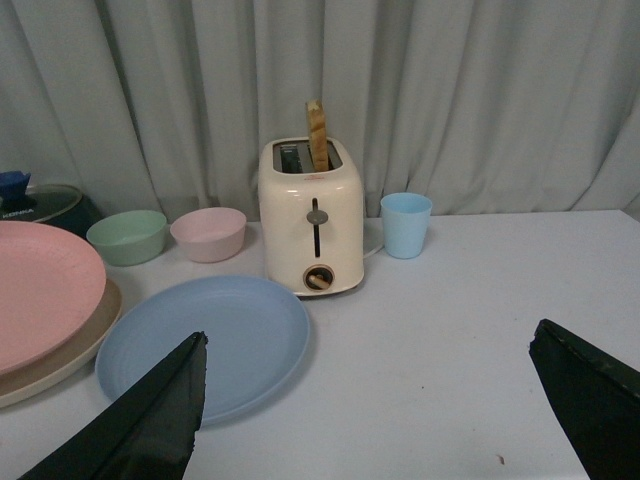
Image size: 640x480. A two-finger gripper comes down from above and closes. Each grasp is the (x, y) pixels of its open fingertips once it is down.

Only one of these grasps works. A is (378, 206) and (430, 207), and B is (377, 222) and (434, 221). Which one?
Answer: B

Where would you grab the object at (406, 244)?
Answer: [[375, 215], [434, 221]]

